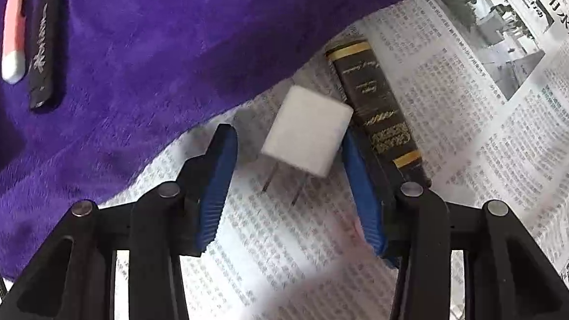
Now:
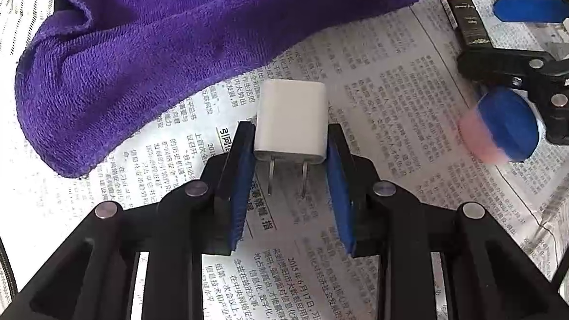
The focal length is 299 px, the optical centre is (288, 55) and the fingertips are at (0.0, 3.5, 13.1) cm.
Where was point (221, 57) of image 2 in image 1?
[82, 193]
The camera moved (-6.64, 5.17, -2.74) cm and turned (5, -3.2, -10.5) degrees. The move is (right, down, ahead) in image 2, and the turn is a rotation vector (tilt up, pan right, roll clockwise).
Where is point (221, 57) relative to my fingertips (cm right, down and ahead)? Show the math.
Same point in image 1: (82, 193)
Lens distortion: too large to triangulate
Depth by eye ≈ 12.6 cm
Right of the camera = (x - centre x) · depth / focal length = (221 - 288) · 12.6 / 299 = -2.8 cm
Down from the camera = (y - centre y) · depth / focal length = (57 - 55) · 12.6 / 299 = 0.1 cm
From the fingertips = (right, down, depth) - fingertips = (-2.8, 0.1, 12.6) - (0.0, 3.5, 13.1) = (-2.8, -3.4, -0.5) cm
Between the fingers? no
